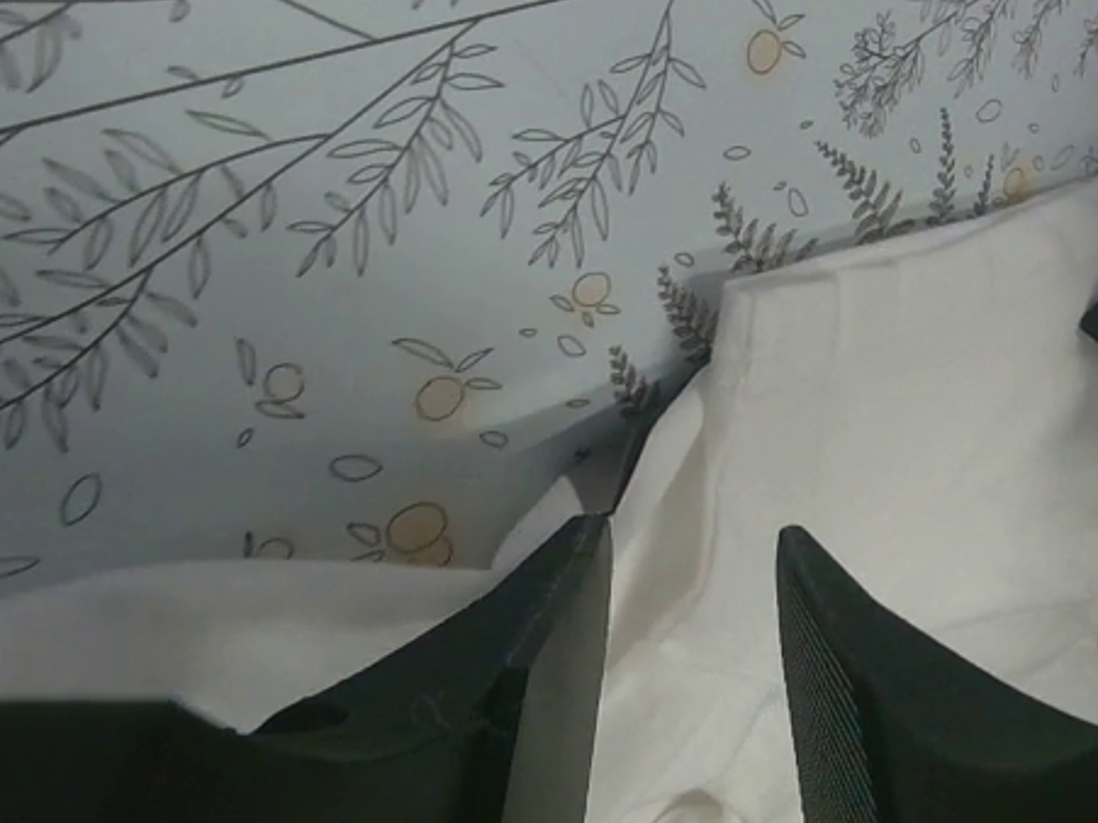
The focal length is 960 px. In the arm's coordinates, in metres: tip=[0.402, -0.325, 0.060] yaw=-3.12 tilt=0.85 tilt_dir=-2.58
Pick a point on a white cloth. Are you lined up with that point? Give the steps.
White cloth: pixel (904, 400)
Where the gripper would land if it went straight down: (528, 444)
Gap right in the image: about 0.096 m
Gap up in the image: about -0.017 m, after correcting for the viewing angle (in raw pixels, the point is above the landing spot)
Image right, in the arm's axes = (cos(yaw), sin(yaw)) = (cos(-3.12), sin(-3.12)) = (-1.000, -0.022)
Image up, in the arm's axes = (-sin(yaw), cos(yaw)) = (0.022, -1.000)
Move = gap right * image right + gap up * image up = 0.096 * (-1.000, -0.022) + (-0.017) * (0.022, -1.000) = (-0.096, 0.015) m
Goal = tip + move = (0.402, -0.325) + (-0.096, 0.015) = (0.306, -0.310) m
Distance to move = sqrt((-0.096)^2 + 0.015^2) = 0.097 m
Lined up (within 0.02 m)? 0.097 >= 0.02, so no
